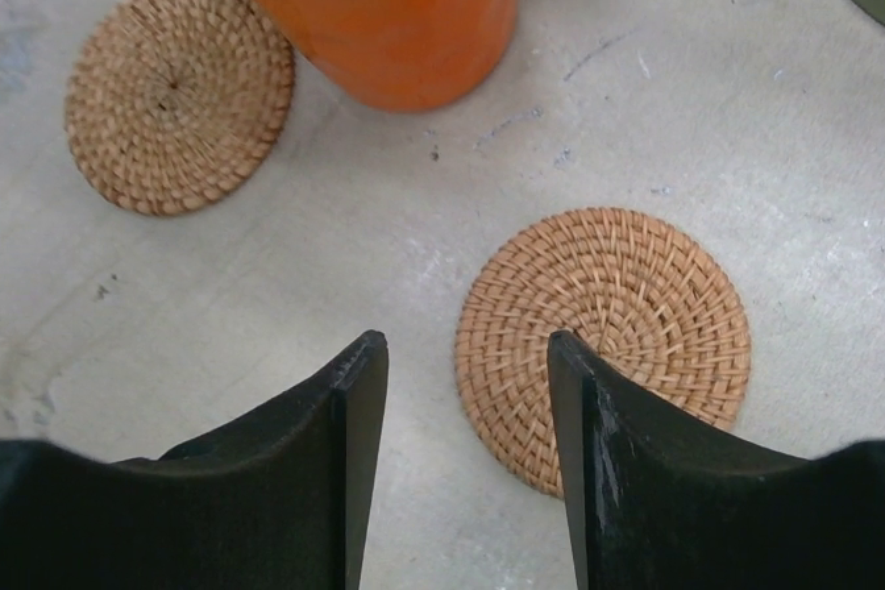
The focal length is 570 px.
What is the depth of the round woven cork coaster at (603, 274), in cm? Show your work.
Actual span ≈ 9.9 cm
Edges: (460, 394), (731, 285)
Apparent span = √((731 - 460)² + (394 - 285)²) = 292 px
Depth = focal length × actual span / apparent span = 570 × 9.9 / 292 = 19.3 cm
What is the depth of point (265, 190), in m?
0.231
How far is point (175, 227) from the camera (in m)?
0.236
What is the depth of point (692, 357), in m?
0.189
